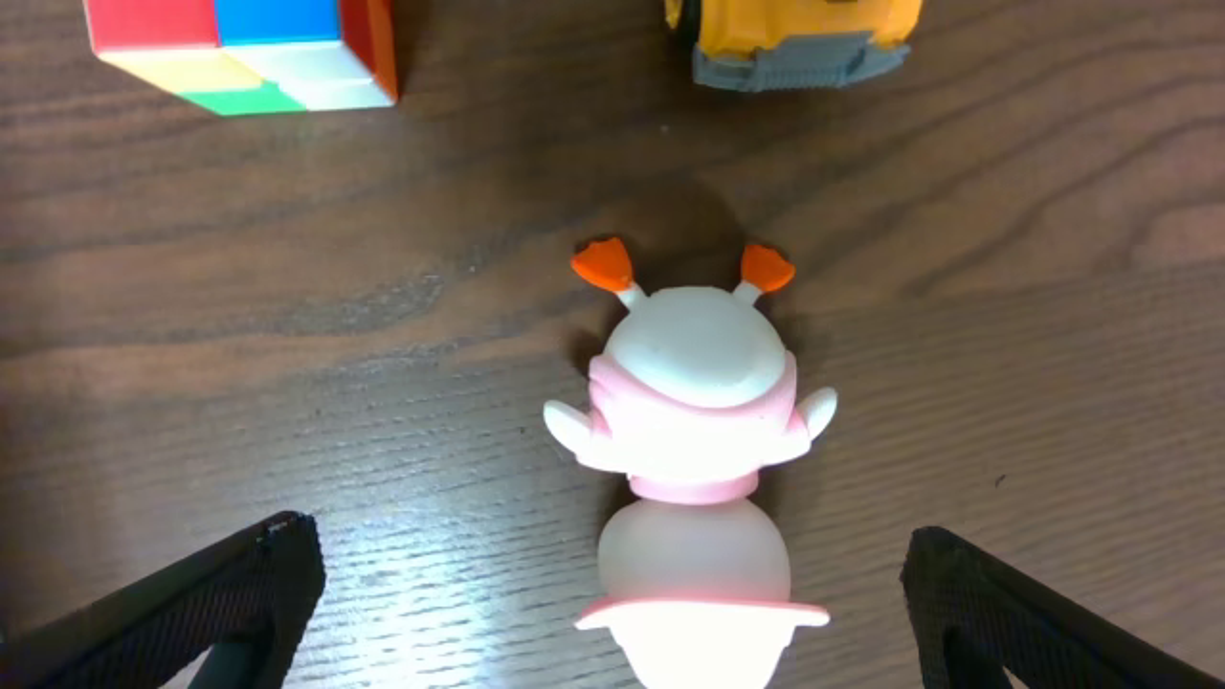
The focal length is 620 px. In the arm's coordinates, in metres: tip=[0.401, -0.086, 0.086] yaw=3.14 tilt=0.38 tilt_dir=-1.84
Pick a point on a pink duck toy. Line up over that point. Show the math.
Pink duck toy: pixel (695, 420)
Spot straight below the gripper: (580, 458)
Gap right in the picture ≈ 0.026 m
Gap up in the picture ≈ 0.013 m
Picture right, in the arm's axes = (cos(yaw), sin(yaw)) = (cos(3.14), sin(3.14)) = (-1.000, 0.002)
Picture up, in the arm's axes = (-sin(yaw), cos(yaw)) = (-0.002, -1.000)
Move = gap right · picture right + gap up · picture up = 0.026 · (-1.000, 0.002) + 0.013 · (-0.002, -1.000) = (-0.026, -0.013) m
Target = tip + move = (0.401, -0.086) + (-0.026, -0.013) = (0.375, -0.099) m
Length of the move = √((-0.026)² + (-0.013)²) = 0.029 m
Already lined up (within 0.02 m)? 0.029 ≥ 0.02, so no
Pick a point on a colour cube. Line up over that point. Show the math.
Colour cube: pixel (249, 56)
Spot straight below the gripper: (580, 458)
Gap right in the picture ≈ -0.072 m
Gap up in the picture ≈ 0.093 m
Picture right, in the arm's axes = (cos(yaw), sin(yaw)) = (cos(3.14), sin(3.14)) = (-1.000, 0.002)
Picture up, in the arm's axes = (-sin(yaw), cos(yaw)) = (-0.002, -1.000)
Move = gap right · picture right + gap up · picture up = -0.072 · (-1.000, 0.002) + 0.093 · (-0.002, -1.000) = (0.072, -0.093) m
Target = tip + move = (0.401, -0.086) + (0.072, -0.093) = (0.473, -0.179) m
Length of the move = √(0.072² + (-0.093)²) = 0.118 m
Already lined up (within 0.02 m)? 0.118 ≥ 0.02, so no
